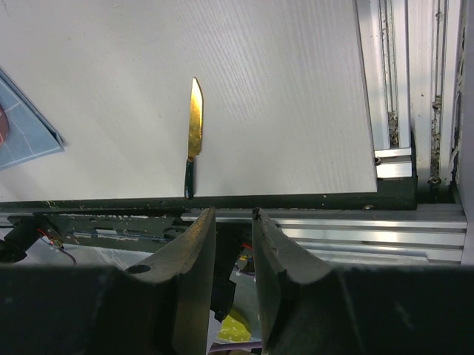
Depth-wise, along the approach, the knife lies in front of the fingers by 18.5cm.
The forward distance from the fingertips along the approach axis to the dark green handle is 18.1cm.
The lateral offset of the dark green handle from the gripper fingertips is 6.1cm to the left.
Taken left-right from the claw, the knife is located 4.9cm to the left.
